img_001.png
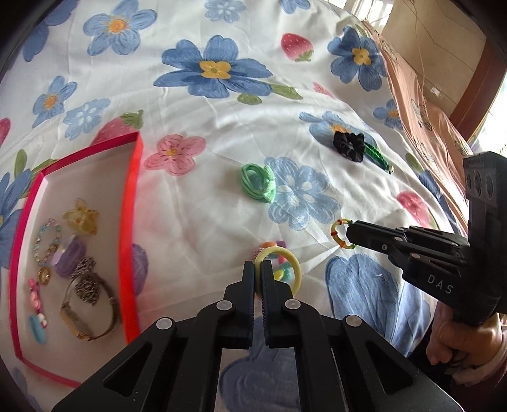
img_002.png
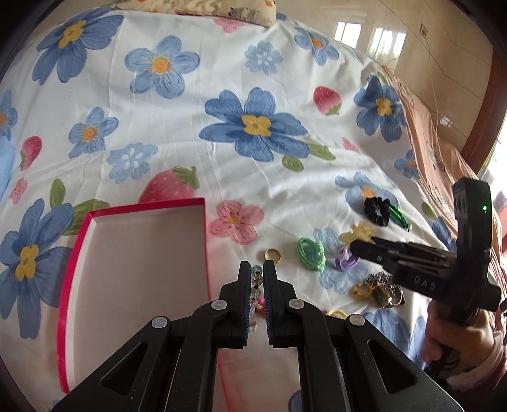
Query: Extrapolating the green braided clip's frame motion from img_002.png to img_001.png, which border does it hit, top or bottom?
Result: top
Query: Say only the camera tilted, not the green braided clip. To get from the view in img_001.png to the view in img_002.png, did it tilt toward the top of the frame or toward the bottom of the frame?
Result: toward the top of the frame
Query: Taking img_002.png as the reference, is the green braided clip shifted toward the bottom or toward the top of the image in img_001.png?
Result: toward the top
